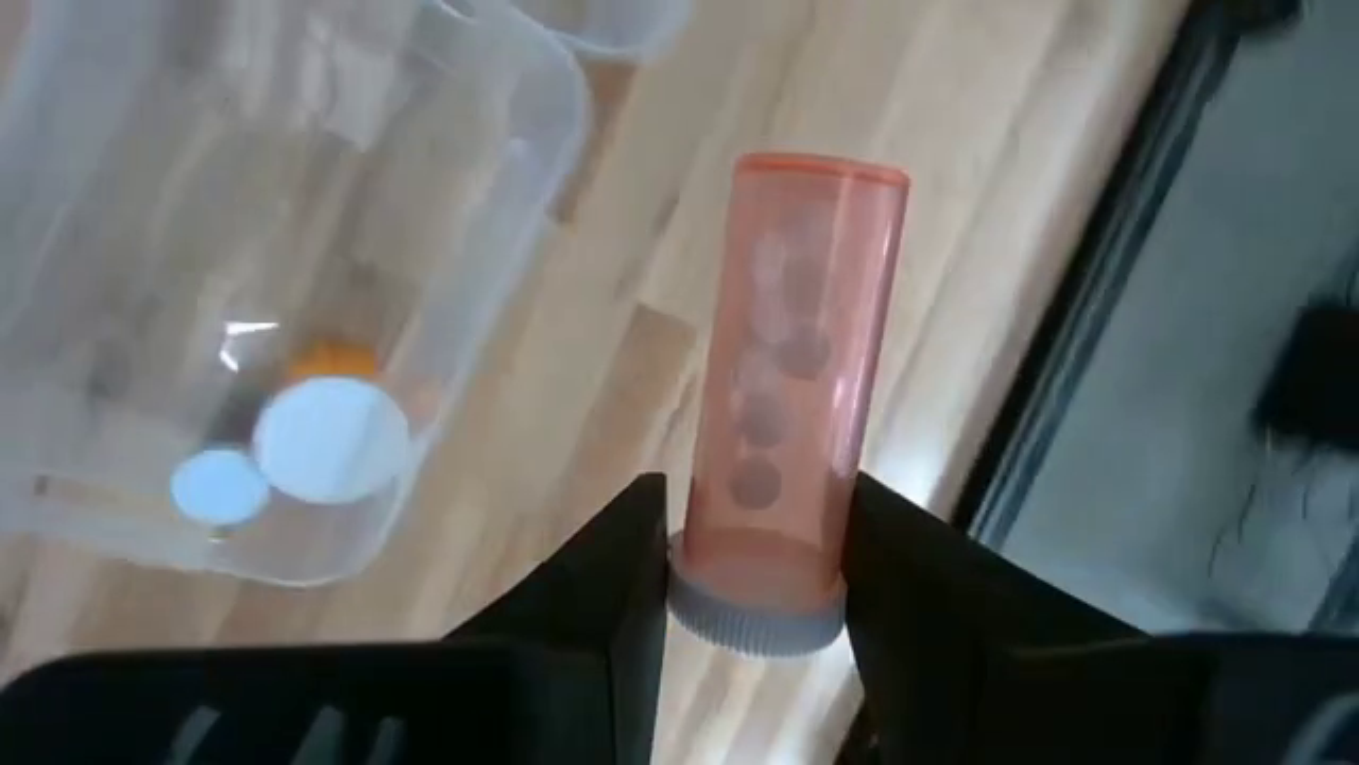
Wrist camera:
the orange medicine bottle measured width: 2 cm
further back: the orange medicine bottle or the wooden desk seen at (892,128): the wooden desk
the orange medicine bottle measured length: 6 cm
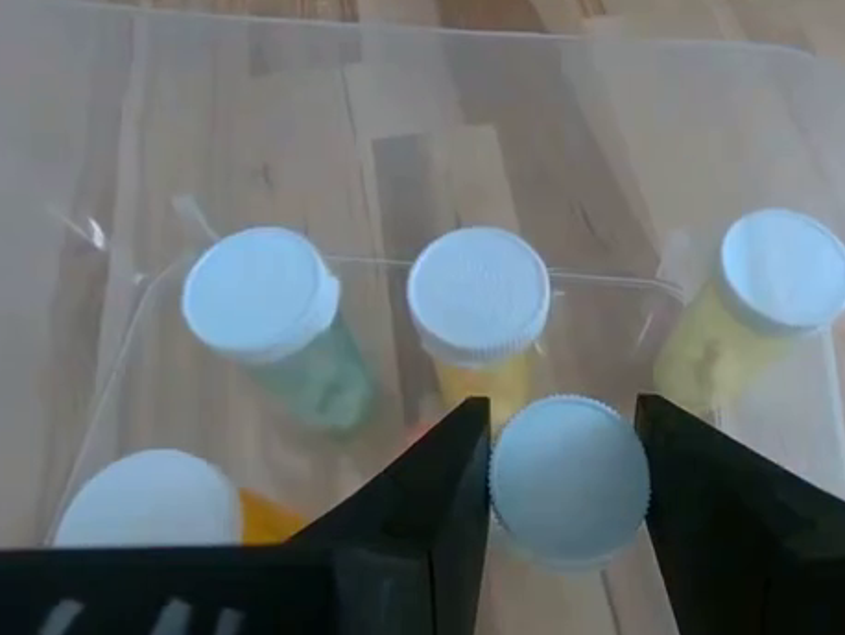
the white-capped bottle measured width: 2 cm
